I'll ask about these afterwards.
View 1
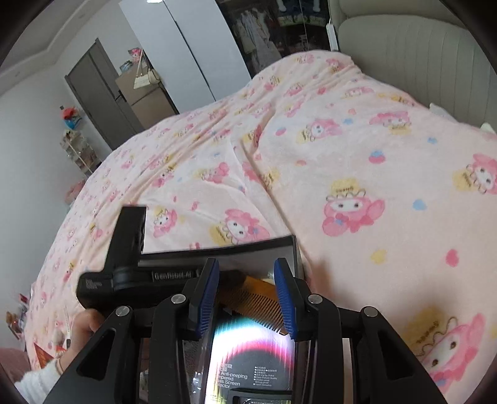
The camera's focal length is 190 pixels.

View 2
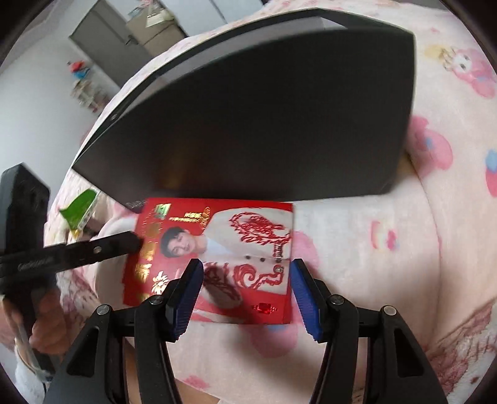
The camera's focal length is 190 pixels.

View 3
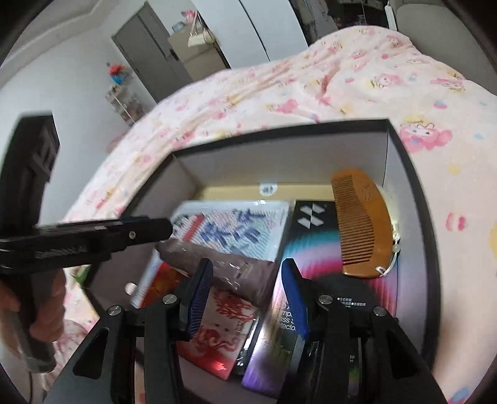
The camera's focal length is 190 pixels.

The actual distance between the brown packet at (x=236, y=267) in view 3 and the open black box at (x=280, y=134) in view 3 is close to 13.9 cm.
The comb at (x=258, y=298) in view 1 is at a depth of 19.9 cm.
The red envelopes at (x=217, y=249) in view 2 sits 13.5 cm from the camera.
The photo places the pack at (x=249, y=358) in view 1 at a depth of 15.7 cm.
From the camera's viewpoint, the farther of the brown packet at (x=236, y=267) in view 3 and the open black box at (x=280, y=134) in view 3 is the open black box.
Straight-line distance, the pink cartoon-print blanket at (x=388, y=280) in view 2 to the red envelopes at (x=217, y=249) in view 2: 12.0 cm.
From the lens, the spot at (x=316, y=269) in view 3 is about 14.1 cm away.
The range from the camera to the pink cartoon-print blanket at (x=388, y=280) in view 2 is 9.0 cm.
